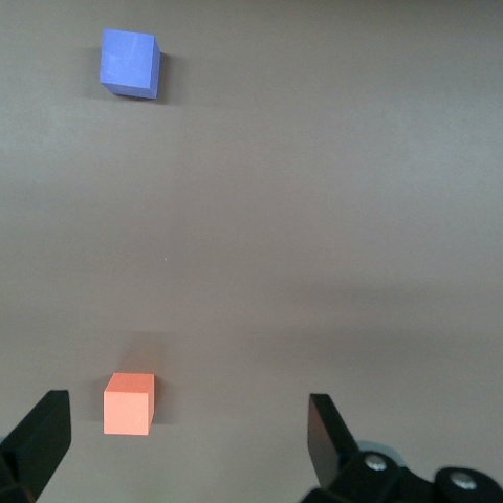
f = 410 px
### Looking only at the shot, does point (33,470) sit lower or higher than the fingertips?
Lower

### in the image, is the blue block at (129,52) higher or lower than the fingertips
Higher

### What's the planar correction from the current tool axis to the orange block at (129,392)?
Left: 11 centimeters and down: 17 centimeters

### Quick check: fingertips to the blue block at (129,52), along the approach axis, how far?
34 centimeters

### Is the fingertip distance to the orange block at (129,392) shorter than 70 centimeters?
Yes

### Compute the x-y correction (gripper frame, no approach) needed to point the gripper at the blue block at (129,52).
Left: 9 centimeters and up: 26 centimeters

